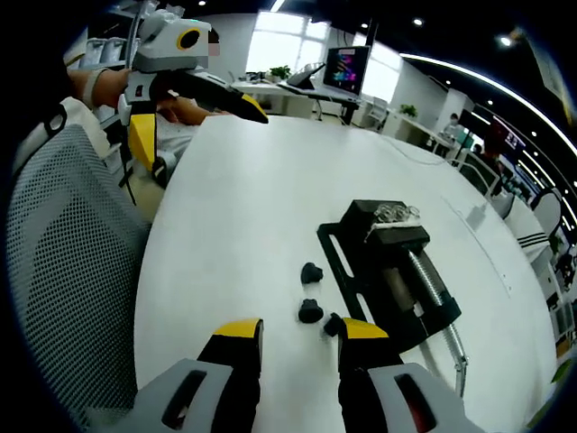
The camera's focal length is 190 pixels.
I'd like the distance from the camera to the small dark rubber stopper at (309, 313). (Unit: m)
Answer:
Its depth is about 0.130 m.
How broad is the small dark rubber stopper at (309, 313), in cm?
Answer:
I'd say 1.7 cm.
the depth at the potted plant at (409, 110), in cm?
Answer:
315.1 cm from the camera.
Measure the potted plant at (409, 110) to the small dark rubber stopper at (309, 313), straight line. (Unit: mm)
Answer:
Roughly 4785 mm.
